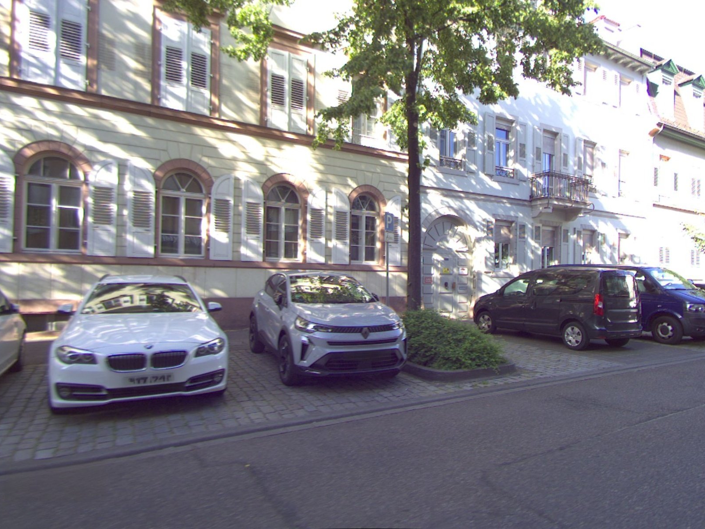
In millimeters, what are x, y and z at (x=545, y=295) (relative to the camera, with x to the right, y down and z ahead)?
(4583, 703, 10077)

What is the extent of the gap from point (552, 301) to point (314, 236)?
6588mm

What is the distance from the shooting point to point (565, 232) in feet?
59.3

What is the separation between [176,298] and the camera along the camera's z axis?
7996 millimetres

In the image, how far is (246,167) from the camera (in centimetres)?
1182

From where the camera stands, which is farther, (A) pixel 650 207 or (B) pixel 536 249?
(A) pixel 650 207

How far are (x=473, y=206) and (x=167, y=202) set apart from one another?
1009cm

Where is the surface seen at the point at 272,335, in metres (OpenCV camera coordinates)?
(-1.27, 1.08, 6.94)

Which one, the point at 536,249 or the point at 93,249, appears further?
the point at 536,249

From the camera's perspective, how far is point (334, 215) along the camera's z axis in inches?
512

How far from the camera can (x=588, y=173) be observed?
19369 mm

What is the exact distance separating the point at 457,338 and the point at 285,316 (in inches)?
116

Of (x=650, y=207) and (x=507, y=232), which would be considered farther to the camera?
(x=650, y=207)

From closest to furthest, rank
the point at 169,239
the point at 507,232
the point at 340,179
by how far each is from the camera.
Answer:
the point at 169,239
the point at 340,179
the point at 507,232

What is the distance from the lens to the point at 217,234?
1141 cm

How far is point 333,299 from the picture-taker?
6400mm

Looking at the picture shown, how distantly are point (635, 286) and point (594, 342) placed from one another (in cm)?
154

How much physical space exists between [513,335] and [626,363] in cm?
317

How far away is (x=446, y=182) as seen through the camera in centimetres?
1501

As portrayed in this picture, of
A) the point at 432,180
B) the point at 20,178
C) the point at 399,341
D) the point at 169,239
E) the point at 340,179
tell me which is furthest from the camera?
the point at 432,180

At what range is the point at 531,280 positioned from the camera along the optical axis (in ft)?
35.0

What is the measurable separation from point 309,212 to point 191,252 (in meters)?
3.35

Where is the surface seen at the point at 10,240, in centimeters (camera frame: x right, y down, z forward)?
(-723, -48, 952)
